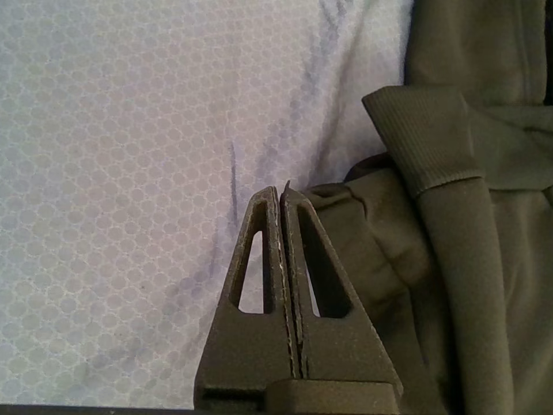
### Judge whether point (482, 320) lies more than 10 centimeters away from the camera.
yes

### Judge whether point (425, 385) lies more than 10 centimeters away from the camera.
yes

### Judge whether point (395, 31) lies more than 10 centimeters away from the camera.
yes

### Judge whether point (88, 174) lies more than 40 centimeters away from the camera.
no

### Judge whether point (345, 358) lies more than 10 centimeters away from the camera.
no

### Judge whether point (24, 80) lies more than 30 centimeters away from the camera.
no

